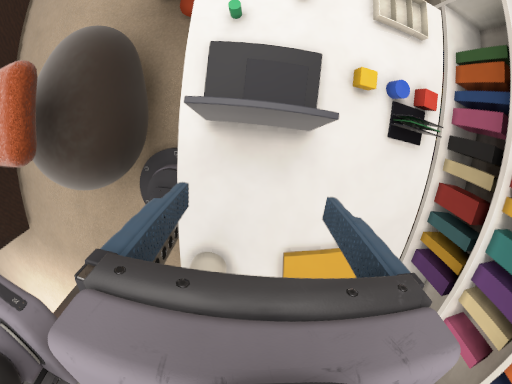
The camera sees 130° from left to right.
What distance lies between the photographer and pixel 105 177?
2.664 feet

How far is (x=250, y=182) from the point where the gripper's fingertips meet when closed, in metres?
0.35

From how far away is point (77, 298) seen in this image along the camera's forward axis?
48 mm

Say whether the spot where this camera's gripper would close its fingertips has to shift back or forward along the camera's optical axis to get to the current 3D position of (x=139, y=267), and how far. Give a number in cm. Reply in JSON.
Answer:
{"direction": "back", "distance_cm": 13.8}

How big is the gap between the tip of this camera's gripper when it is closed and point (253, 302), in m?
0.15

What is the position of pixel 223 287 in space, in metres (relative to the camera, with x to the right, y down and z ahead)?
(-0.011, 0.031, 0.069)

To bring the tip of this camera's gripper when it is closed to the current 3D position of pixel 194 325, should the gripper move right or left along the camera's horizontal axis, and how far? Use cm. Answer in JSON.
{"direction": "left", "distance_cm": 1.8}

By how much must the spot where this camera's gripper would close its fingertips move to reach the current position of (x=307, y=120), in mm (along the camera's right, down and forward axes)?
(87, -132, 161)

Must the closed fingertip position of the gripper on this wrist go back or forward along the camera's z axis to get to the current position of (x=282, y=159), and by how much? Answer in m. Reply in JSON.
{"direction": "forward", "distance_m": 0.329}

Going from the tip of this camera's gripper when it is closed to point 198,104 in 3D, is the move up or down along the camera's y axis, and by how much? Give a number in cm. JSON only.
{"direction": "up", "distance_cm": 14.3}

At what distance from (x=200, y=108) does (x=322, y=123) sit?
0.695 ft

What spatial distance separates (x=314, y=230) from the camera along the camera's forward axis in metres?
0.60

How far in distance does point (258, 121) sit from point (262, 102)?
0.432ft

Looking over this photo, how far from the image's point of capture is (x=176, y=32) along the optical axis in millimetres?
1008

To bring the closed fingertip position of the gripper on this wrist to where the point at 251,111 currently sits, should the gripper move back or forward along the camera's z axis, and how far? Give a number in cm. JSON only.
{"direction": "forward", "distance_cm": 14.1}

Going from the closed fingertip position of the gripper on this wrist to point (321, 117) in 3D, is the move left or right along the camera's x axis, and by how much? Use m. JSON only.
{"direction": "right", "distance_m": 0.100}

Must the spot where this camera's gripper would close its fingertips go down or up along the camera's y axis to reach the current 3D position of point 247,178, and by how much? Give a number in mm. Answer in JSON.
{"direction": "up", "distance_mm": 42}

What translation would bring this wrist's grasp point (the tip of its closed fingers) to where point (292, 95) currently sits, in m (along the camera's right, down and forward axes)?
(0.080, -0.226, 0.264)

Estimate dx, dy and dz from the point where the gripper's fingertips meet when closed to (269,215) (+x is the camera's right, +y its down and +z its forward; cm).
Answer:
(3.4, 5.2, 37.7)

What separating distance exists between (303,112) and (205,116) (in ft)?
0.69
